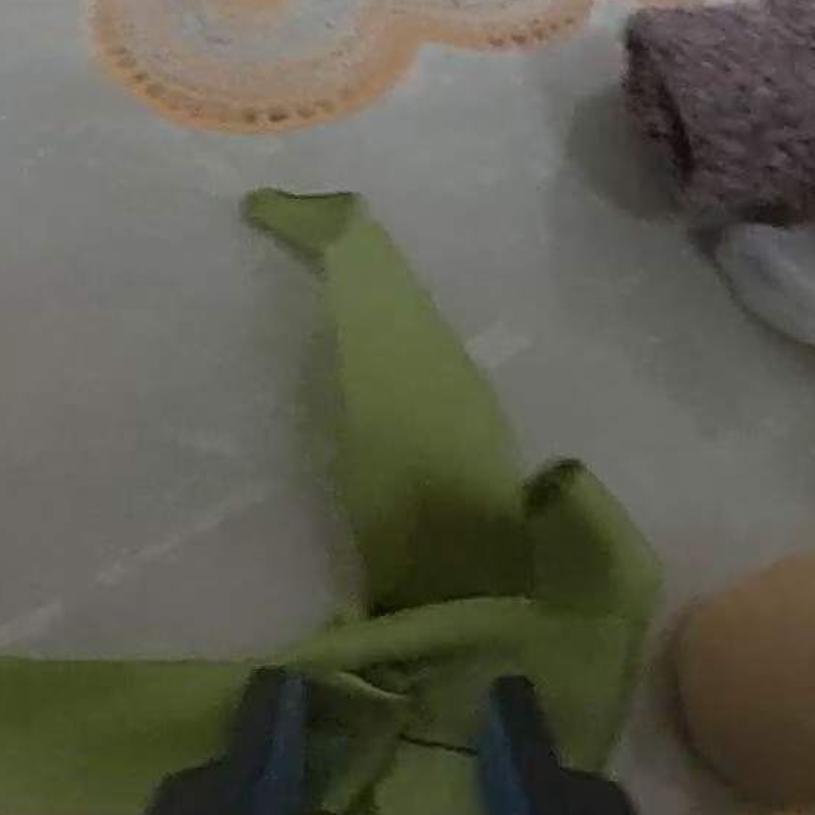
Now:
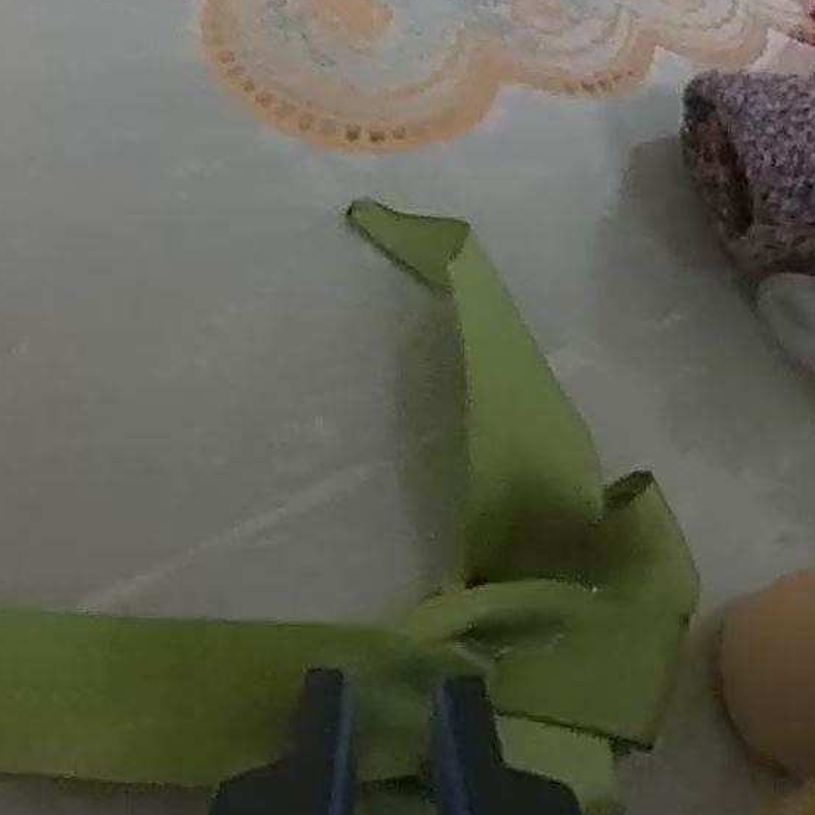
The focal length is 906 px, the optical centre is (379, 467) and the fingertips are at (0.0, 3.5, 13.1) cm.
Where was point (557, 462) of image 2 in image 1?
[471, 462]
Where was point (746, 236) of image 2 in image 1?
[693, 187]
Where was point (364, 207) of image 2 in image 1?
[264, 196]
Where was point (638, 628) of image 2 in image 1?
[584, 639]
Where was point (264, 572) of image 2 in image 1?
[160, 605]
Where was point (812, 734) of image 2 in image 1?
[785, 753]
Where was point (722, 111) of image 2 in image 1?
[654, 49]
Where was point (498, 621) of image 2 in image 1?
[407, 647]
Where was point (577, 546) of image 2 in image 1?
[501, 554]
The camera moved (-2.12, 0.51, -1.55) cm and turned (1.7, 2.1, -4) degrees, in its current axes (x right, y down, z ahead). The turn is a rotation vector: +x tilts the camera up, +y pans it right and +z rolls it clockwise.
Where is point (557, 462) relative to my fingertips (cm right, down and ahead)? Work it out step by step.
Match in image 1: (471, 462)
Lens distortion: small
Without the rotation = (471, 462) rotated by (-1.7, -2.1, 4) degrees = (437, 494)
Parallax in x = 437 − 557 = -120 px
Pixels from centre = 437 − 379 = 58 px
Depth = (focal length × move right − pixels from centre × move ahead) / parallax = (906 × (-2.12) − 58 × (-1.55)) / (-120) = (-1920.72 − (-89.9)) / (-120) = -1830.82 / (-120) = 15.3 cm
Right of the camera = (x − centre x) × depth / focal length = (557 − 379) × 15.3 / 906 = 3.0 cm
Down from the camera = (y − centre y) × depth / focal length = (462 − 467) × 15.3 / 906 = -0.1 cm
Offset = (right, down, depth) − fingertips = (3.0, -0.1, 15.3) − (0.0, 3.5, 13.1) = (3.0, -3.6, 2.2) cm
Would the fingertips close on that exact spot? no
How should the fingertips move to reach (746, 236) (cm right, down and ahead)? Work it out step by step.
Match in image 1: (693, 187)
Lens distortion: too large to triangulate
Depth by eye ≈ 17.9 cm
Right of the camera ≈ 7.9 cm
Down from the camera ≈ -5.0 cm
Offset = (right, down, depth) − fingertips = (7.9, -5.0, 17.9) − (0.0, 3.5, 13.1) = (7.9, -8.5, 4.8) cm
Would the fingertips close on that exact spot? no
